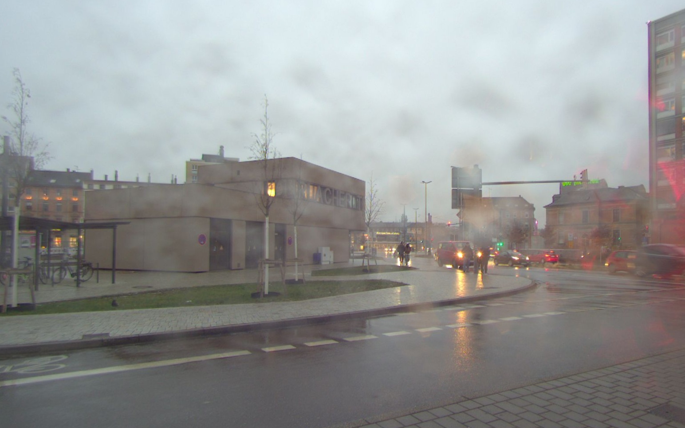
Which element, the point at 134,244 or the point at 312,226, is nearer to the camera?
the point at 134,244

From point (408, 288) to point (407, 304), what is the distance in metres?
3.83

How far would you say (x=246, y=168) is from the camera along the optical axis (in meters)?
33.2

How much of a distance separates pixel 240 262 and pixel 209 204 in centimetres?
413

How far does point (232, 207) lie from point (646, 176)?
73.6 m

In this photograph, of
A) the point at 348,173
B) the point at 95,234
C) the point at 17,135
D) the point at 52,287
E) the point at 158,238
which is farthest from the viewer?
the point at 348,173

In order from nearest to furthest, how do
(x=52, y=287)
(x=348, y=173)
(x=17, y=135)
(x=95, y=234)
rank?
(x=17, y=135) → (x=52, y=287) → (x=95, y=234) → (x=348, y=173)

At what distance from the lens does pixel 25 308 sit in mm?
10878

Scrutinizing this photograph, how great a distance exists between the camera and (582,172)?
2786cm

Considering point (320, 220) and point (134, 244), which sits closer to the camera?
point (134, 244)

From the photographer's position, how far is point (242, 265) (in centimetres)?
2676

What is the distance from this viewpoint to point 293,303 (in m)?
10.6

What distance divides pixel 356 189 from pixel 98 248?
2211 centimetres

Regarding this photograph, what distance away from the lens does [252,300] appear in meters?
11.7

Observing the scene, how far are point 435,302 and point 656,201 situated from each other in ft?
254

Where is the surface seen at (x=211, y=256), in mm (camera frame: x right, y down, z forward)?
(-7351, 2278, 24718)

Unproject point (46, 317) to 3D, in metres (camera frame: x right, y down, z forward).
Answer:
(-6.02, 2.03, 9.05)

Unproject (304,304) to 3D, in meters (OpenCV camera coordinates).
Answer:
(-0.89, 2.05, 10.28)

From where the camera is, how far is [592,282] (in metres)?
55.7

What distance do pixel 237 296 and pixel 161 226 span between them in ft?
45.2

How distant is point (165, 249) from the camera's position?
23487 millimetres

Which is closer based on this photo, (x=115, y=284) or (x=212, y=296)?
(x=212, y=296)

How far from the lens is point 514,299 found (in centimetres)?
1124
